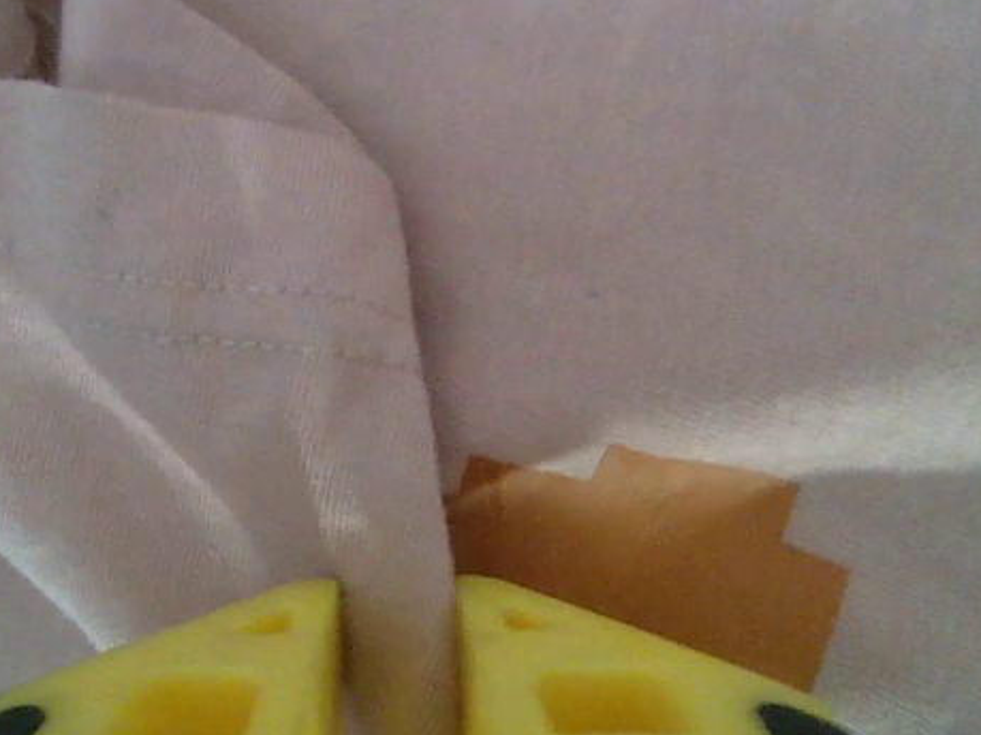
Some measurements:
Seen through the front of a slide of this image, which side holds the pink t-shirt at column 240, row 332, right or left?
Left.
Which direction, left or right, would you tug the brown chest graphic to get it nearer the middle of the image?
Left.
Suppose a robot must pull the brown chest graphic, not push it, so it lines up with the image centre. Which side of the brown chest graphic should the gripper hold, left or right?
Left.
